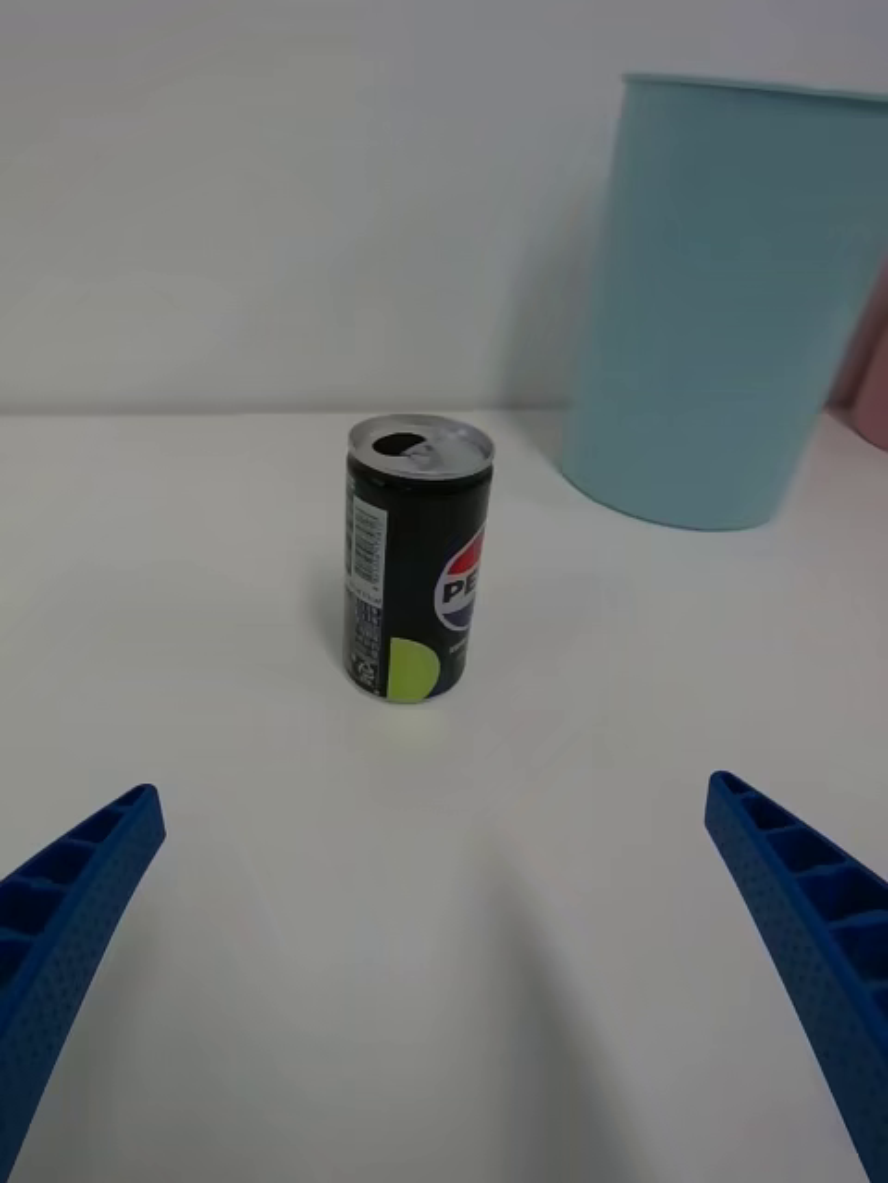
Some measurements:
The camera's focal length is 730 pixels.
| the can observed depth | 0.245 m |
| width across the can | 0.049 m |
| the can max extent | 0.113 m |
